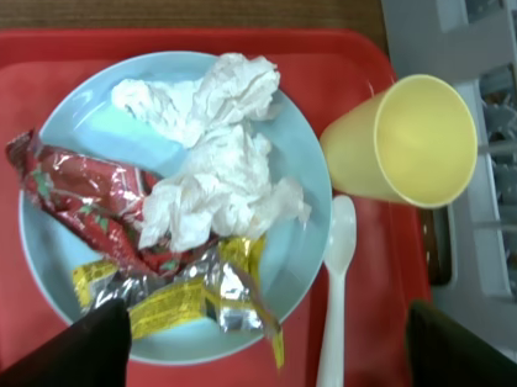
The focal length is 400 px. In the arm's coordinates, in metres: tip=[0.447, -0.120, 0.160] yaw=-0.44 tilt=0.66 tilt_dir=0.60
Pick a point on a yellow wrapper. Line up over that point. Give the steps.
Yellow wrapper: pixel (184, 298)
Where the gripper would land: (180, 260)
Error right in the picture ≈ 0.004 m
Error up in the picture ≈ -0.022 m
Picture right, in the arm's axes = (cos(yaw), sin(yaw)) = (cos(-0.44), sin(-0.44)) = (0.905, -0.426)
Picture up, in the arm's axes = (-sin(yaw), cos(yaw)) = (0.426, 0.905)
Move = error right × picture right + error up × picture up = 0.004 × (0.905, -0.426) + (-0.022) × (0.426, 0.905) = (-0.006, -0.022) m
Target = tip + move = (0.447, -0.120) + (-0.006, -0.022) = (0.441, -0.142) m
Distance to move = √((-0.006)² + (-0.022)²) = 0.023 m
Lined up before moving (within 0.02 m)? 0.023 ≥ 0.02, so no
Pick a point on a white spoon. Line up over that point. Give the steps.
White spoon: pixel (337, 287)
Where the gripper would land: (180, 260)
Error right in the picture ≈ 0.113 m
Error up in the picture ≈ -0.025 m
Picture right, in the arm's axes = (cos(yaw), sin(yaw)) = (cos(-0.44), sin(-0.44)) = (0.905, -0.426)
Picture up, in the arm's axes = (-sin(yaw), cos(yaw)) = (0.426, 0.905)
Move = error right × picture right + error up × picture up = 0.113 × (0.905, -0.426) + (-0.025) × (0.426, 0.905) = (0.092, -0.071) m
Target = tip + move = (0.447, -0.120) + (0.092, -0.071) = (0.539, -0.191) m
Distance to move = √(0.092² + (-0.071)²) = 0.116 m
Lined up before moving (within 0.02 m)? 0.116 ≥ 0.02, so no
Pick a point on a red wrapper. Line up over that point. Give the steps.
Red wrapper: pixel (85, 195)
Where the gripper would land: (180, 260)
Error right in the picture ≈ -0.049 m
Error up in the picture ≈ 0.034 m
Picture right, in the arm's axes = (cos(yaw), sin(yaw)) = (cos(-0.44), sin(-0.44)) = (0.905, -0.426)
Picture up, in the arm's axes = (-sin(yaw), cos(yaw)) = (0.426, 0.905)
Move = error right × picture right + error up × picture up = -0.049 × (0.905, -0.426) + 0.034 × (0.426, 0.905) = (-0.030, 0.052) m
Target = tip + move = (0.447, -0.120) + (-0.030, 0.052) = (0.417, -0.068) m
Distance to move = √((-0.030)² + 0.052²) = 0.060 m
Lined up before moving (within 0.02 m)? 0.060 ≥ 0.02, so no
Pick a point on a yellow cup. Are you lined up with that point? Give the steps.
Yellow cup: pixel (406, 138)
Where the gripper would land: (180, 260)
Error right in the picture ≈ 0.147 m
Error up in the picture ≈ 0.077 m
Picture right, in the arm's axes = (cos(yaw), sin(yaw)) = (cos(-0.44), sin(-0.44)) = (0.905, -0.426)
Picture up, in the arm's axes = (-sin(yaw), cos(yaw)) = (0.426, 0.905)
Move = error right × picture right + error up × picture up = 0.147 × (0.905, -0.426) + 0.077 × (0.426, 0.905) = (0.166, 0.007) m
Target = tip + move = (0.447, -0.120) + (0.166, 0.007) = (0.613, -0.113) m
Distance to move = √(0.166² + 0.007²) = 0.166 m
Lined up (within 0.02 m)? 0.166 ≥ 0.02, so no
